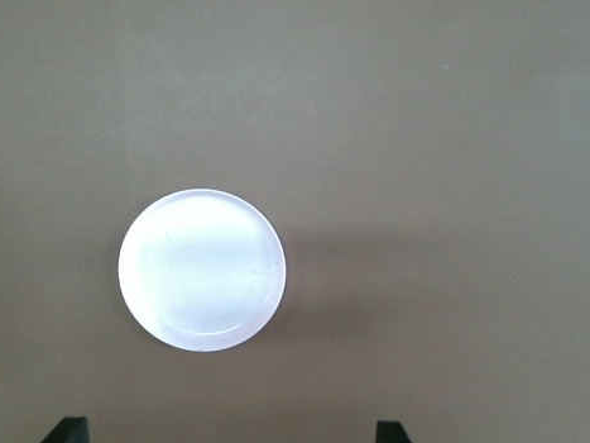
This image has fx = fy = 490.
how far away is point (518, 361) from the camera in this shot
23.6 inches
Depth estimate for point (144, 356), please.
22.0 inches
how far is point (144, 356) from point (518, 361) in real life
17.8 inches
